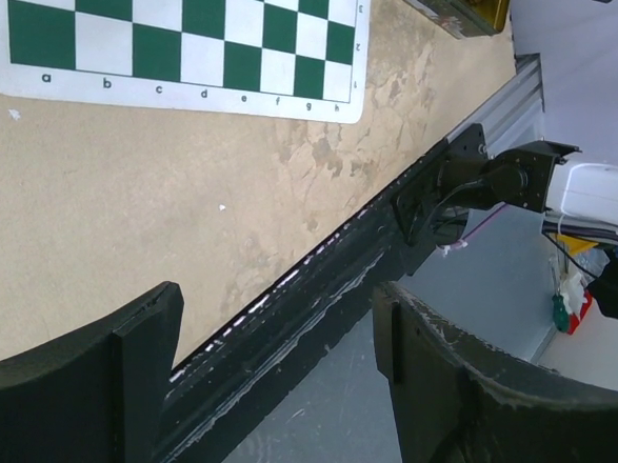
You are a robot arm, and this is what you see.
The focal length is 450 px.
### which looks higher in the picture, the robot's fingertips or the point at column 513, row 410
the robot's fingertips

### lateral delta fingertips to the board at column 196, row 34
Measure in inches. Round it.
3 in left

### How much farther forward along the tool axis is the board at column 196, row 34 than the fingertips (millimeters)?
255 mm

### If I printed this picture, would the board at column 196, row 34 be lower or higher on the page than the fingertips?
higher

